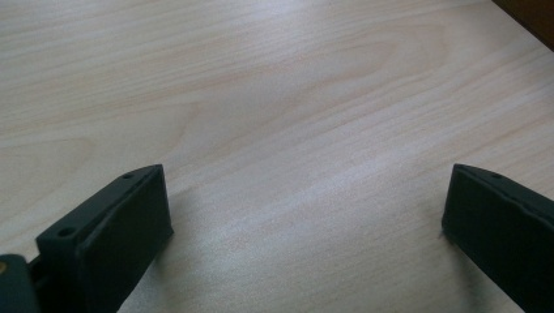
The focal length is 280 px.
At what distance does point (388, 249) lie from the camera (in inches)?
3.93

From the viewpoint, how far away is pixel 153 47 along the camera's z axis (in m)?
0.140

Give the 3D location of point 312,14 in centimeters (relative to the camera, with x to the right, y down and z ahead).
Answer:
(1.9, -7.7, 15.3)

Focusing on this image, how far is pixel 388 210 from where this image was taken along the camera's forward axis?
10.6 centimetres

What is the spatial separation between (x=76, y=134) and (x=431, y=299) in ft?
0.488

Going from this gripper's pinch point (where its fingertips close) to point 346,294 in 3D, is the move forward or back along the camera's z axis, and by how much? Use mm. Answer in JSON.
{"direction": "back", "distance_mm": 20}

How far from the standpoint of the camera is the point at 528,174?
0.374 ft

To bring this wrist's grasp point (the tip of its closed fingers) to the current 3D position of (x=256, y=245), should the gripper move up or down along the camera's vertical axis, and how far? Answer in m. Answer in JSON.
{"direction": "down", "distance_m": 0.024}

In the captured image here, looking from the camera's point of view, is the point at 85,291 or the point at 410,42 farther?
the point at 410,42

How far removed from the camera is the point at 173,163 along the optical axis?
0.370 feet

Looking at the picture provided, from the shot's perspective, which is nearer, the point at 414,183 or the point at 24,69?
the point at 414,183

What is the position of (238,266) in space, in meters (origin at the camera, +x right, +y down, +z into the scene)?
(-0.013, 0.037, 0.096)

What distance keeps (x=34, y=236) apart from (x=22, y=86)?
0.074m

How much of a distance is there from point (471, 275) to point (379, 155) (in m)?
0.052

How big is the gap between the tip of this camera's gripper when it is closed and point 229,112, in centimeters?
4.2

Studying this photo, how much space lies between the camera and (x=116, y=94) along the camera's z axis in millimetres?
127

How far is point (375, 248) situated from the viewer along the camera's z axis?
0.100 meters

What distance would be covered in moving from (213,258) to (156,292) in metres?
0.021

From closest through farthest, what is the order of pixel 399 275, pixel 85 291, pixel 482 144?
pixel 85 291 → pixel 399 275 → pixel 482 144

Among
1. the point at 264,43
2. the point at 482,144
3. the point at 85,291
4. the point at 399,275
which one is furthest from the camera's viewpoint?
the point at 264,43

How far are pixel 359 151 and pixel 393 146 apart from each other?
15mm

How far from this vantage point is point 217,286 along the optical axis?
93mm

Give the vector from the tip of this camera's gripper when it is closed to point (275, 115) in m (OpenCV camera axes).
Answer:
(-0.011, -0.025, 0.010)

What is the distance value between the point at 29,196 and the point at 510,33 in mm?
236

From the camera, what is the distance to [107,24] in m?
0.147

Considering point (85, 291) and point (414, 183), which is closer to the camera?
point (85, 291)

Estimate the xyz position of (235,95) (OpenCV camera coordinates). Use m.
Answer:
(-0.019, -0.028, 0.128)
